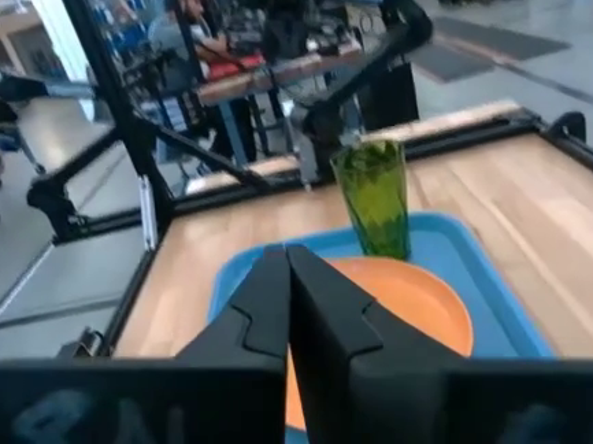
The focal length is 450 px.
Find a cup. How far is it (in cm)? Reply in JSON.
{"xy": [385, 213], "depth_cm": 55.7}
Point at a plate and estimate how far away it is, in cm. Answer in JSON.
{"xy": [407, 288], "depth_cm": 52.6}
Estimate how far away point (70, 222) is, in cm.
101.2
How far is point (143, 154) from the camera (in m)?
0.902
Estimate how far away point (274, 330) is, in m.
0.067
